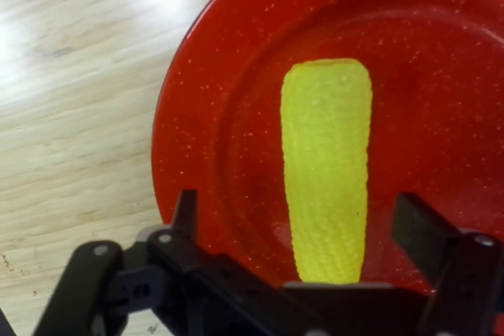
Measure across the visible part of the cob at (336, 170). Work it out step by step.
Actual size ~ 4.0 cm
Endpoints: (283, 168), (367, 172)
Apparent size = sqrt((367 - 283)**2 + (172 - 168)**2) = 84 px
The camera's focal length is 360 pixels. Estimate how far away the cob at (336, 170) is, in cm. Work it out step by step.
Distance from the camera = focal length * actual size / apparent size = 360 * 4.0 / 84 = 17.1 cm
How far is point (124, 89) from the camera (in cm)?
21.5
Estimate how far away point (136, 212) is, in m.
0.246
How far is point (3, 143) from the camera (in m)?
0.241
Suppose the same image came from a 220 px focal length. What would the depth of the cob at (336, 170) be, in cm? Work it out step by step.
Distance from the camera = focal length * actual size / apparent size = 220 * 4.0 / 84 = 10.5 cm
